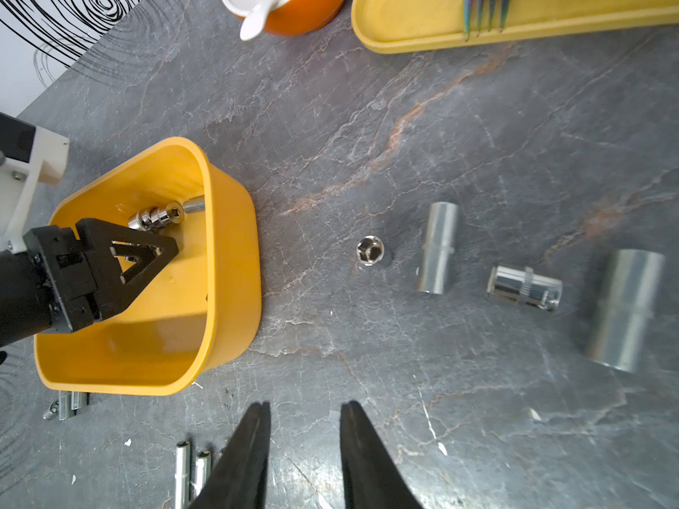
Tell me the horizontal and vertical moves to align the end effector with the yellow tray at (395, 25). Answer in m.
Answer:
Right: 0.061 meters; up: 0.132 meters.
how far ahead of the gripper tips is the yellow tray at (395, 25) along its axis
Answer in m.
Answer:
0.179 meters.
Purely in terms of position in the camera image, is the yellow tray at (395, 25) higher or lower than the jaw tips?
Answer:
Higher.
